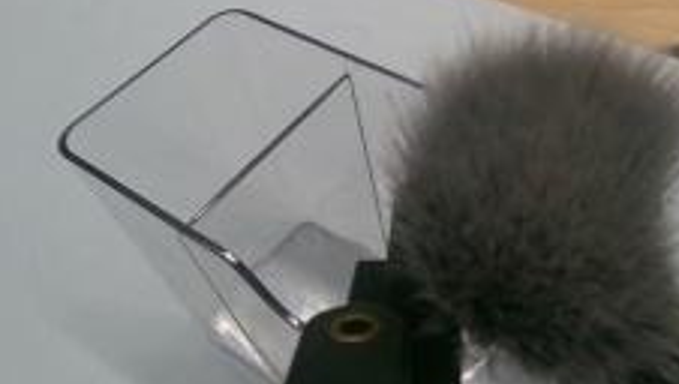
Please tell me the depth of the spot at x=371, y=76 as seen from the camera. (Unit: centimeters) ~16.5cm
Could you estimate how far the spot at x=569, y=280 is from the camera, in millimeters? ~66mm
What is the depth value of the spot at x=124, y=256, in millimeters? ~272mm
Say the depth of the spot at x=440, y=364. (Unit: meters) ~0.076m
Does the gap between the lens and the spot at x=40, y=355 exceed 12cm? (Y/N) Y
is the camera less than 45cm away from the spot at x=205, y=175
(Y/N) Y
